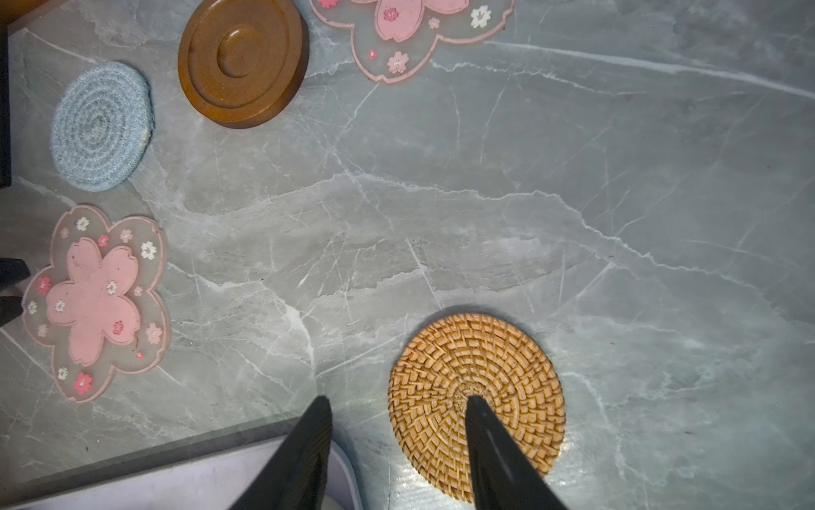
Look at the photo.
the rattan coaster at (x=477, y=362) left-right offset relative to the gripper: 4.9 cm right.
the tray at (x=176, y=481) side relative to gripper (left/right): Left.
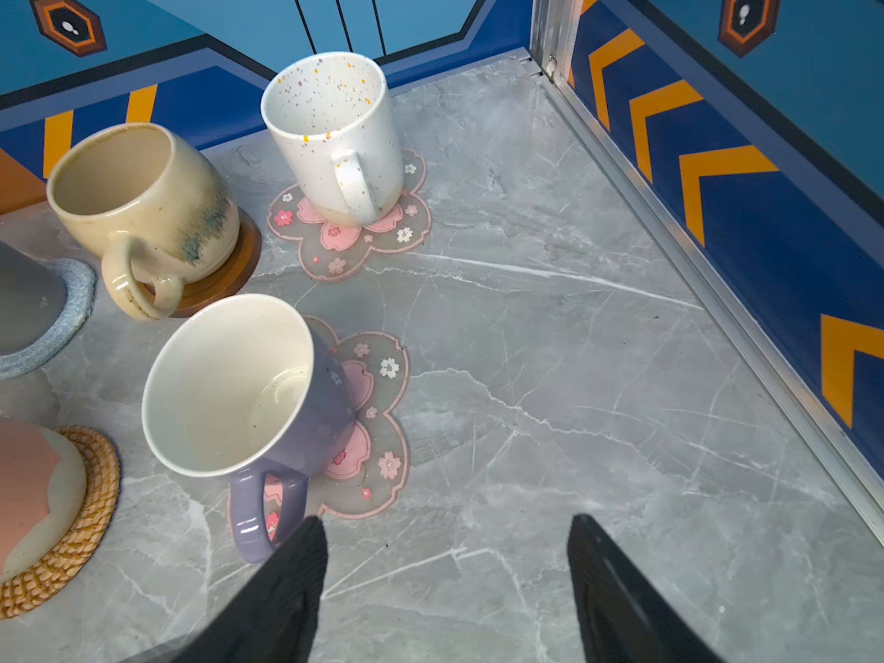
the lavender mug left-right offset relative to the gripper: 14.2 cm left.
the rattan round side relative to gripper (left/right): Left.
